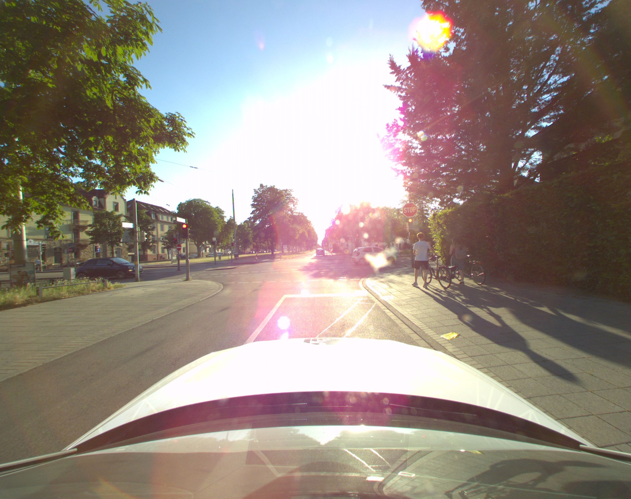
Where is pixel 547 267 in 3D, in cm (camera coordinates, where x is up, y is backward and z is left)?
(-51, -640, -617)

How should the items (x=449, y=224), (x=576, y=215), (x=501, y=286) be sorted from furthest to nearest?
(x=449, y=224), (x=501, y=286), (x=576, y=215)

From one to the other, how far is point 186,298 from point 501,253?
409 inches

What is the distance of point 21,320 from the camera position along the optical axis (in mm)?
5233

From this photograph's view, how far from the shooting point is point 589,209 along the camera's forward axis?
511 cm

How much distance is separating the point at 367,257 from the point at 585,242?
13.9 metres

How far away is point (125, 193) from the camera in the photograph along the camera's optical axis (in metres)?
10.5

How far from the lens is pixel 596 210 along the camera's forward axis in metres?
5.07

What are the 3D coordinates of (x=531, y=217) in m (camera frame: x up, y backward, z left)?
(0.84, -6.60, -5.91)

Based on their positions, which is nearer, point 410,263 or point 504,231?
point 504,231

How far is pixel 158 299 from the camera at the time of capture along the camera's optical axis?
291 inches

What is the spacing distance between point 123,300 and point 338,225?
148ft

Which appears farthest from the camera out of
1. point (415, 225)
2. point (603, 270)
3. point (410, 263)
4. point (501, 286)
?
point (415, 225)

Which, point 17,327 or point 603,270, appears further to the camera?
point 603,270

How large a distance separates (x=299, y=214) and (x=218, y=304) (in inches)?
1802

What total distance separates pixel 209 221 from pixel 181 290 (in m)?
58.7

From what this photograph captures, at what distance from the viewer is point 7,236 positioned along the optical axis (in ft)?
116

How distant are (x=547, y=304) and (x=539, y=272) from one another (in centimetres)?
232

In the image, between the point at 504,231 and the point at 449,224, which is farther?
the point at 449,224

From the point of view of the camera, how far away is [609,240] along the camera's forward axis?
4.91m

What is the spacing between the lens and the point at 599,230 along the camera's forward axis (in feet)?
16.7

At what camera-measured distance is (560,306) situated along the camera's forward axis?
4.82 meters

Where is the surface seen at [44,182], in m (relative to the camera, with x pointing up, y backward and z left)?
(2.43, -8.91, 10.41)
